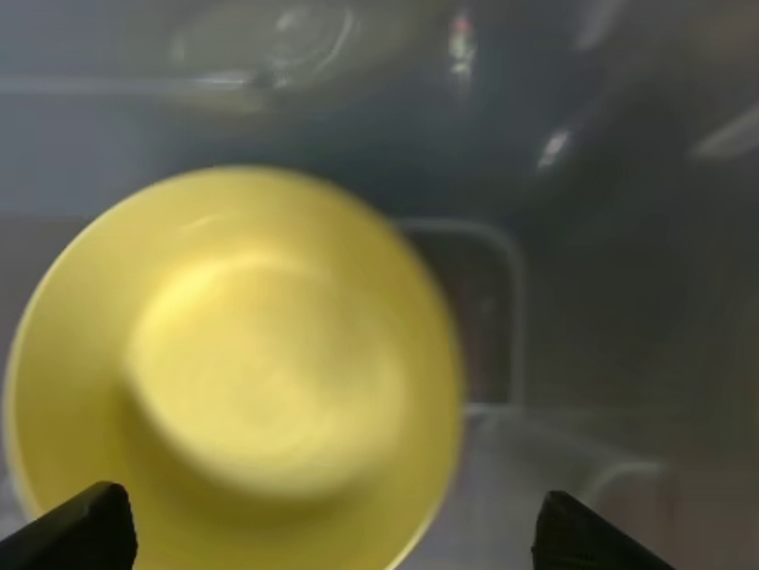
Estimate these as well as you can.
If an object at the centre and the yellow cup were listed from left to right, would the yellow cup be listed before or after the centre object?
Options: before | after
before

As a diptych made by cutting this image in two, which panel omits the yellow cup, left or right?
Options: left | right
right

